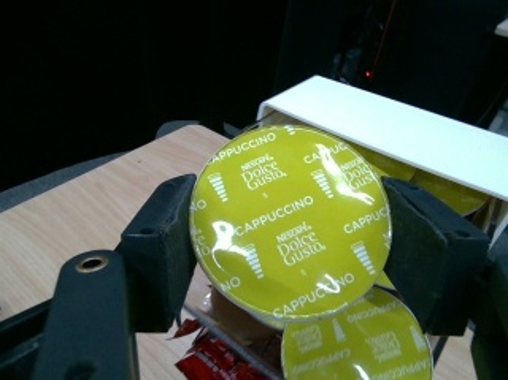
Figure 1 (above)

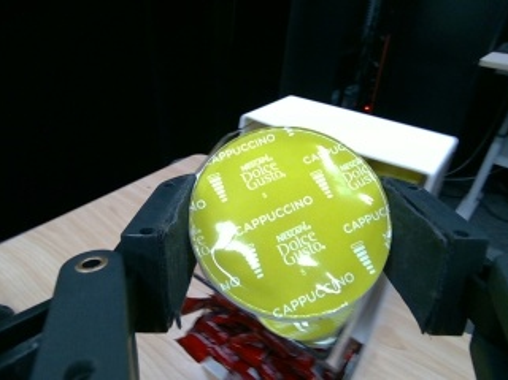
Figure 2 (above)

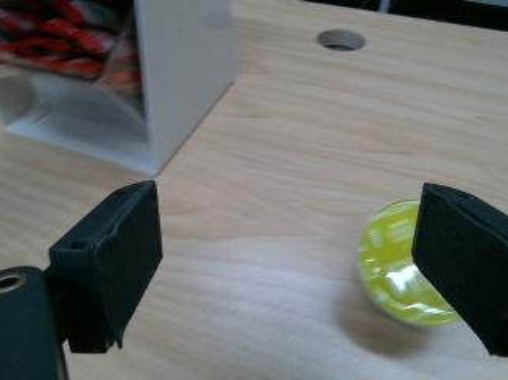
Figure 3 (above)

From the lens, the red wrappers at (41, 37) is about 16 cm away.
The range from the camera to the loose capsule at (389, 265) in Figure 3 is 14 cm.
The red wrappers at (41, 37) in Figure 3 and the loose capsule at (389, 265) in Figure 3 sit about 19 cm from each other.
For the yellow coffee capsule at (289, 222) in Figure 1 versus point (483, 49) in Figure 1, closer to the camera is the yellow coffee capsule at (289, 222) in Figure 1.
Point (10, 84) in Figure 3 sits 25 cm from the camera.
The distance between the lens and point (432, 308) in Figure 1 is 7 cm.
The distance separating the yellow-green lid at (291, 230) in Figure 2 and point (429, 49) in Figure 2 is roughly 189 cm.
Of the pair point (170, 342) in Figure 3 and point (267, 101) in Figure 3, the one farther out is point (267, 101) in Figure 3.
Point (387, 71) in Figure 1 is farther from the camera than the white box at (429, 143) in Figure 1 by 162 cm.
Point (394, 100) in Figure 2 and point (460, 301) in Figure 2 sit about 197 cm from each other.
